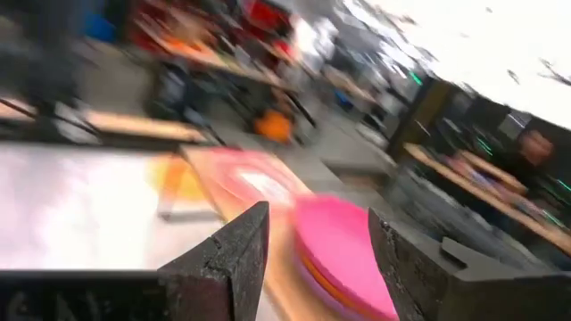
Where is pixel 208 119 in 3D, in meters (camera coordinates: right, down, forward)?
(-0.894, -0.486, 3.307)

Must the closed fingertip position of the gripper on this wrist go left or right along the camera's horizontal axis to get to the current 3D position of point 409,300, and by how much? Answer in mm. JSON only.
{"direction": "right", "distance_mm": 22}

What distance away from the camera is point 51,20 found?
0.474 meters

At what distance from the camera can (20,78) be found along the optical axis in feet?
1.581

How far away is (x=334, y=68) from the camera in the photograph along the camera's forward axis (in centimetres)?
381.8

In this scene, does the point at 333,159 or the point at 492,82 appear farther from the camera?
the point at 333,159

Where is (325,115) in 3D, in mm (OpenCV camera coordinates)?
(532, -638, 3934)

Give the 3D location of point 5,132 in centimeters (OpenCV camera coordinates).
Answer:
(-48.8, -5.2, 49.7)

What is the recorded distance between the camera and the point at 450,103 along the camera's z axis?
2.871 m

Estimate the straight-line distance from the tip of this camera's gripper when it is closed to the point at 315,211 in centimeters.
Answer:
25.7

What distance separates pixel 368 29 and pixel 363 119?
111.4 centimetres

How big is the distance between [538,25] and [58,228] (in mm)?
3396

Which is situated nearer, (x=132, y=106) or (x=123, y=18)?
(x=132, y=106)

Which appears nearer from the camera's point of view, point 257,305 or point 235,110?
point 257,305

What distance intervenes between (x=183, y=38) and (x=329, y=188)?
2.132m

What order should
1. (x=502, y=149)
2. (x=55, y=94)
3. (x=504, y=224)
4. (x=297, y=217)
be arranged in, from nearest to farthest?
(x=297, y=217)
(x=55, y=94)
(x=504, y=224)
(x=502, y=149)

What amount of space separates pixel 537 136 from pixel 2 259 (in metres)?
3.131

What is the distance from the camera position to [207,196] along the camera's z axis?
380 millimetres

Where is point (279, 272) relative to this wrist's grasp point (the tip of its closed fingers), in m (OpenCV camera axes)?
(-0.017, 0.092, 0.180)

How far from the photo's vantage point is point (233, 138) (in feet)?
10.198

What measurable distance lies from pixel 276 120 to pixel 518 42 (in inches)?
93.98

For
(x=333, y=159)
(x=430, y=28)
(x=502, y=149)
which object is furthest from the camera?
(x=333, y=159)

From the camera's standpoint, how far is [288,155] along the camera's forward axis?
11.288 feet

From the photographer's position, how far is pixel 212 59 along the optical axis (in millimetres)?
2955

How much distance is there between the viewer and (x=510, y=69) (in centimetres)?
257.4

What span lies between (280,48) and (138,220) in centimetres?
364.6

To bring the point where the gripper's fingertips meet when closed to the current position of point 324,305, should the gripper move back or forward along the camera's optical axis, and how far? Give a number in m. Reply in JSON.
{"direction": "forward", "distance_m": 0.164}
